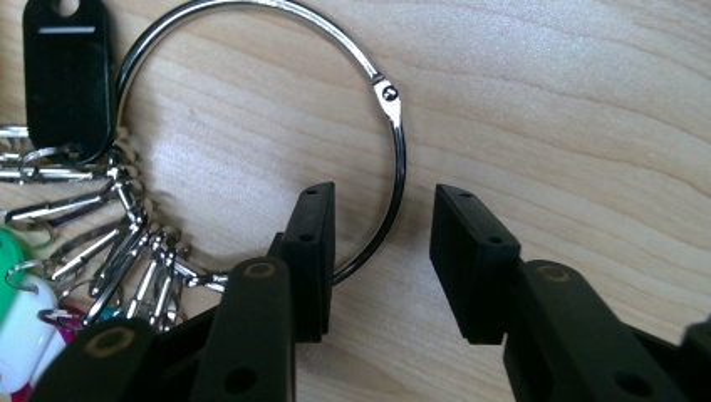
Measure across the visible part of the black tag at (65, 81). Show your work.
Physical span ~ 2.1 cm
Opposite edges: (25, 83), (111, 80)
Span in the image = sqrt((111 - 25)**2 + (83 - 80)**2) = 86 px
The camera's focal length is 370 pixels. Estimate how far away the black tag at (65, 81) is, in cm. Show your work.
Depth = focal length * physical span / span in the image = 370 * 2.1 / 86 = 9.0 cm
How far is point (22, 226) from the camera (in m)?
0.11
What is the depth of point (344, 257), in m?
0.12
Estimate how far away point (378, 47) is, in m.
0.10
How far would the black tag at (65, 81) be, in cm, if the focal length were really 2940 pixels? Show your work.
Depth = focal length * physical span / span in the image = 2940 * 2.1 / 86 = 71.8 cm
